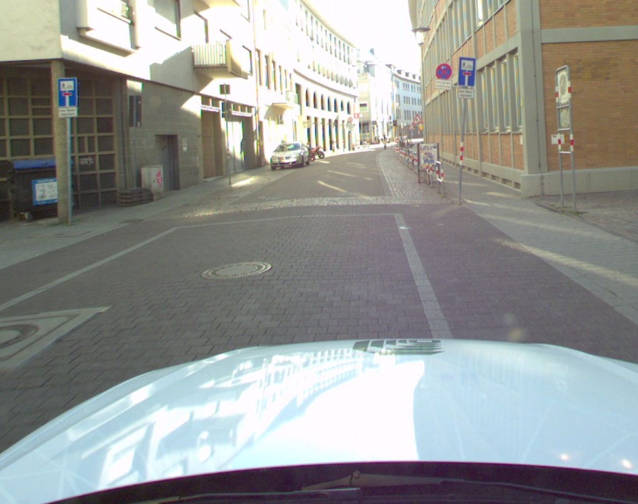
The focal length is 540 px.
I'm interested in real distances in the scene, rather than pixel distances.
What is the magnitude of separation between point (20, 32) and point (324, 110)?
5309 centimetres

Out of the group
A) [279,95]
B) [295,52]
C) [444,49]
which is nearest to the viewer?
[444,49]

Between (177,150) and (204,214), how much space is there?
775 centimetres

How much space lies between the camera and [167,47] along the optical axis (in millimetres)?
17938

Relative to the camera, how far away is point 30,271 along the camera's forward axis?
8072 mm

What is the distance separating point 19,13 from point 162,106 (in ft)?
20.3

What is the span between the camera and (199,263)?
280 inches

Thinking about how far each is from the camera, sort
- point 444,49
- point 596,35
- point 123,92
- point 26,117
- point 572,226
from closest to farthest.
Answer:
point 572,226, point 596,35, point 26,117, point 123,92, point 444,49

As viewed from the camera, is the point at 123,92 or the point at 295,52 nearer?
the point at 123,92

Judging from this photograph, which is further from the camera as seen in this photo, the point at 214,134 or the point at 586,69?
the point at 214,134

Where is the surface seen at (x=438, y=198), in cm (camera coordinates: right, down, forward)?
(294, -129, 1284)

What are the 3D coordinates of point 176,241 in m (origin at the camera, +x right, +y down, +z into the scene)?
(-2.28, -0.24, 9.33)

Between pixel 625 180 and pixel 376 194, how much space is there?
5.97 meters

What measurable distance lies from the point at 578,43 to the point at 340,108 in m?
62.1

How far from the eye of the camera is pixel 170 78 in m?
18.2

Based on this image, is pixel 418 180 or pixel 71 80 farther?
pixel 418 180

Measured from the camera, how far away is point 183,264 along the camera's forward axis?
729 cm

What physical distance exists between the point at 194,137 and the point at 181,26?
4.17 m

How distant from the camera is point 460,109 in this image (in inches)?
781

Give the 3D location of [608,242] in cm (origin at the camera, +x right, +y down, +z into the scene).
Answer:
(384, -9, 678)

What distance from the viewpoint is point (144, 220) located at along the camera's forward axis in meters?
12.9

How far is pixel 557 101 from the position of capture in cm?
932

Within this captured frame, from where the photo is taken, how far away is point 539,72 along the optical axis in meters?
11.0
